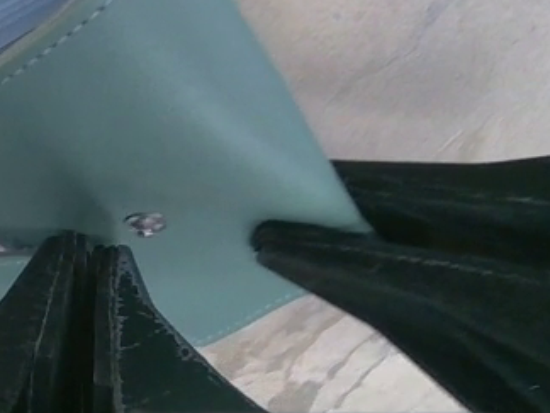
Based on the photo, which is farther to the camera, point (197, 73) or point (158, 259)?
point (158, 259)

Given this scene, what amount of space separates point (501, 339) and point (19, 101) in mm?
86

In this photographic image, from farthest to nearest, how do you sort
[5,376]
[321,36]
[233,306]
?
1. [321,36]
2. [233,306]
3. [5,376]

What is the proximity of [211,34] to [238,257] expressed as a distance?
0.188 feet

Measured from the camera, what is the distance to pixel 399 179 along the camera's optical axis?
0.145 metres

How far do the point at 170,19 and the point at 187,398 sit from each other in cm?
6.0

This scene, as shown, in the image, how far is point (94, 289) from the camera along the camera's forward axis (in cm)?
11.1

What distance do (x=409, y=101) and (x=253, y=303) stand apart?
3.76 inches

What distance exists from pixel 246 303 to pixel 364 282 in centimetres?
3.9

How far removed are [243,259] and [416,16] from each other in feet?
0.327

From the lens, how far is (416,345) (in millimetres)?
154

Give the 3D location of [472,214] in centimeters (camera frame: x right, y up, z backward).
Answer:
(3.3, -0.1, -13.7)

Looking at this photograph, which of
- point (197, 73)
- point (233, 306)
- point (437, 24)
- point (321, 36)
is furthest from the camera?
point (437, 24)

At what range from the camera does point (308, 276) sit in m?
0.152

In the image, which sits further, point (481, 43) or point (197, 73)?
point (481, 43)

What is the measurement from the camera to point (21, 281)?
110mm

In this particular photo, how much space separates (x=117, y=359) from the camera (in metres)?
0.085

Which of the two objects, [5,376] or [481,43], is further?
[481,43]

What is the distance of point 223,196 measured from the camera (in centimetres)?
14.3

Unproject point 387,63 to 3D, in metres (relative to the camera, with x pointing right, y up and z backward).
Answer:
(0.032, 0.042, -0.222)

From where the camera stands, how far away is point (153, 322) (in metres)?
0.097

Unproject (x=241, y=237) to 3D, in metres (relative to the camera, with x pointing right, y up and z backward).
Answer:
(-0.007, -0.006, -0.154)

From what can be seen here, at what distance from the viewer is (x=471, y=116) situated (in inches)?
10.21
